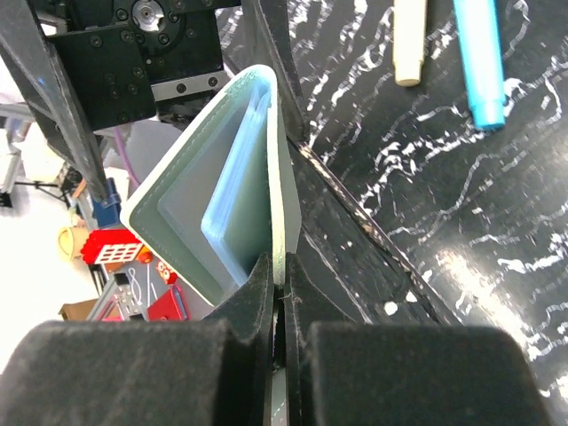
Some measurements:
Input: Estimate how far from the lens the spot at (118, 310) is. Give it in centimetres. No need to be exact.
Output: 80 centimetres
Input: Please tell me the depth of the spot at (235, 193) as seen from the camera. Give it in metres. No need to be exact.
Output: 0.11 metres
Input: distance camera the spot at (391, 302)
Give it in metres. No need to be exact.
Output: 0.41 metres
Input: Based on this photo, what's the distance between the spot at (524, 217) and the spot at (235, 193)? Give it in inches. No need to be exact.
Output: 13 inches
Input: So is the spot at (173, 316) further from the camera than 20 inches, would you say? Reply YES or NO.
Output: YES
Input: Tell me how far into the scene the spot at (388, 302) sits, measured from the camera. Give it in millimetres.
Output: 411 millimetres
